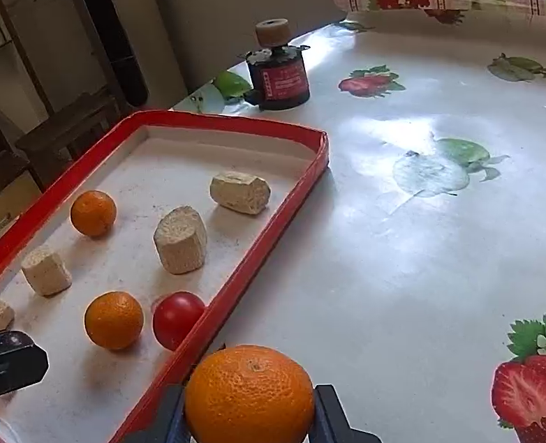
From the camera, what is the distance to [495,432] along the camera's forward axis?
0.531ft

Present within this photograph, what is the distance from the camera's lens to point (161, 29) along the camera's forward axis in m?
1.878

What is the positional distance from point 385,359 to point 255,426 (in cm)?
12.7

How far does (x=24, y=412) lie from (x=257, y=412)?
19.8cm

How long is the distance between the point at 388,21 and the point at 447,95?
22.8cm

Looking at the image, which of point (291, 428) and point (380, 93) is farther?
point (380, 93)

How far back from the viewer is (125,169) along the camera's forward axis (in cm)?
38.5

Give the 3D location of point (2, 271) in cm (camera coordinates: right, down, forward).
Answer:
(-21.9, 3.3, 29.8)

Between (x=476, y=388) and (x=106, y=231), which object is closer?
(x=476, y=388)

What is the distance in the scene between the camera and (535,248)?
23.8 cm

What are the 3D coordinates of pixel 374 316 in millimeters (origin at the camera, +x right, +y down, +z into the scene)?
(56, 51, 227)

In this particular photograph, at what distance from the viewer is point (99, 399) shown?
0.696ft

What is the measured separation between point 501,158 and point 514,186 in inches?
1.53

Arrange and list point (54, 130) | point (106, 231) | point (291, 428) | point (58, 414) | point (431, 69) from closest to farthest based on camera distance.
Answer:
point (291, 428) → point (58, 414) → point (106, 231) → point (431, 69) → point (54, 130)

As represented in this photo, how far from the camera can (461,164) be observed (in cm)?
31.5

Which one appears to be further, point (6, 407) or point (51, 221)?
point (51, 221)

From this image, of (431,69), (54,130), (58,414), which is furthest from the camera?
(54,130)

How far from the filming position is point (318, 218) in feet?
0.979

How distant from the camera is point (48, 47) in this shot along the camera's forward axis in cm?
189.1

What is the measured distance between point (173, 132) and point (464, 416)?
342 mm

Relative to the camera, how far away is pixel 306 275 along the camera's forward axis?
0.852ft

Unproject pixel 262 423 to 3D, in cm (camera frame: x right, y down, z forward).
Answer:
(-0.2, 4.9, 9.6)
